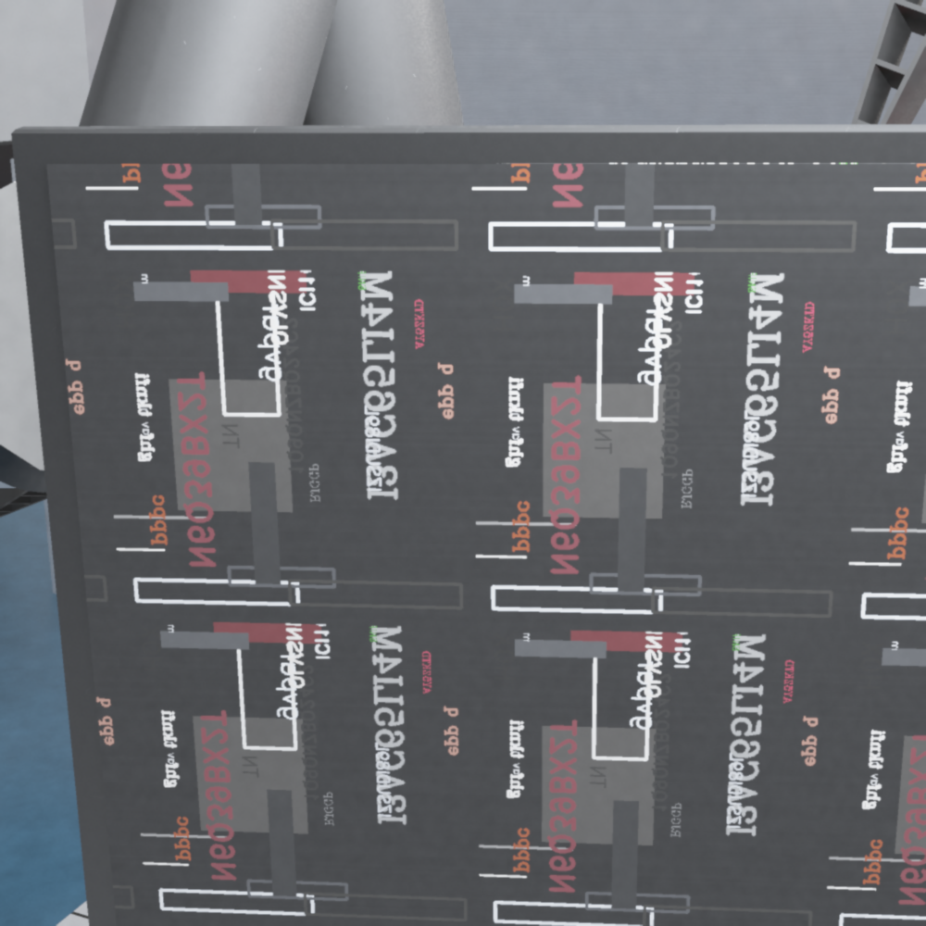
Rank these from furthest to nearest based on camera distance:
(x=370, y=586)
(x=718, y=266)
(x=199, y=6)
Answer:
(x=199, y=6) → (x=370, y=586) → (x=718, y=266)

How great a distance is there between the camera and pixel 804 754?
18.63 inches

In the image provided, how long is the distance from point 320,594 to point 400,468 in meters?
0.045

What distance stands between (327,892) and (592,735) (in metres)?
0.097

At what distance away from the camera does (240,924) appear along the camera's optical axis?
507 millimetres

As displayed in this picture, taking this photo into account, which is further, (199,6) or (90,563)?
(199,6)

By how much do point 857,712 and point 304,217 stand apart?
8.20 inches

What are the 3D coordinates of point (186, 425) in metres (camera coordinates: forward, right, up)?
(0.457, -0.077, 0.010)

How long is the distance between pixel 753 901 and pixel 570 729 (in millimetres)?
78

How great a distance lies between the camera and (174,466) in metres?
0.461

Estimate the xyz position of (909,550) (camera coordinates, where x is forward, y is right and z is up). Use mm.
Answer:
(451, 123, -24)

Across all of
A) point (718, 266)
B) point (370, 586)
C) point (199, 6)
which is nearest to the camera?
point (718, 266)

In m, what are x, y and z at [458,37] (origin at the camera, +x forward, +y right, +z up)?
(3.948, -0.010, 1.022)

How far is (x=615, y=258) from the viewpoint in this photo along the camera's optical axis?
1.417 ft

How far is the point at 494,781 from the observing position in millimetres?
484

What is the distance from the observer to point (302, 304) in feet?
1.453

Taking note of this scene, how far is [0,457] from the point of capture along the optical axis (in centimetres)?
61.6

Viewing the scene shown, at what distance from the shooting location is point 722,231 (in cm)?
42.7

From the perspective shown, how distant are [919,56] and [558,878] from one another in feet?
1.052

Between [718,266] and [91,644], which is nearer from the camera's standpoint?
[718,266]

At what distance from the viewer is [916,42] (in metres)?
3.708

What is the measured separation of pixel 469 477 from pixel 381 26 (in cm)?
20.6
